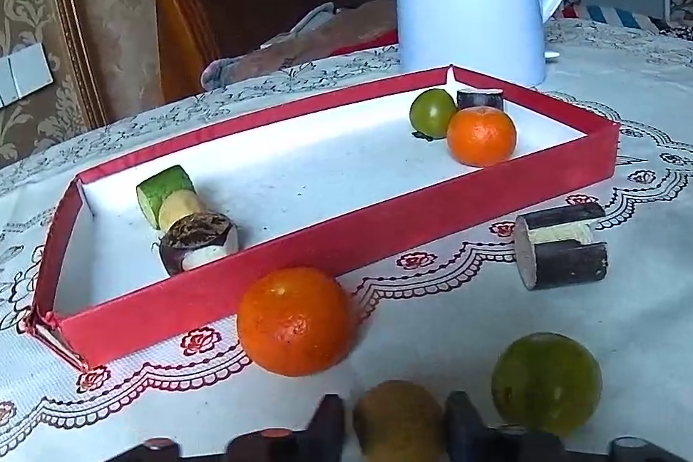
### How wide do my fingers need to spread to hold the orange at (294, 318)?
A: 1.7 in
B: 0.9 in
A: 1.7 in

### Using depth, how far is the orange at (294, 318) from the green fruit at (547, 379)?
A: 3.5 in
B: 1.8 in
A: 3.5 in

### At what distance from the camera does the orange at (294, 318) appear?
A: 7.3 in
B: 10.5 in
C: 15.1 in
D: 21.7 in
A: 7.3 in

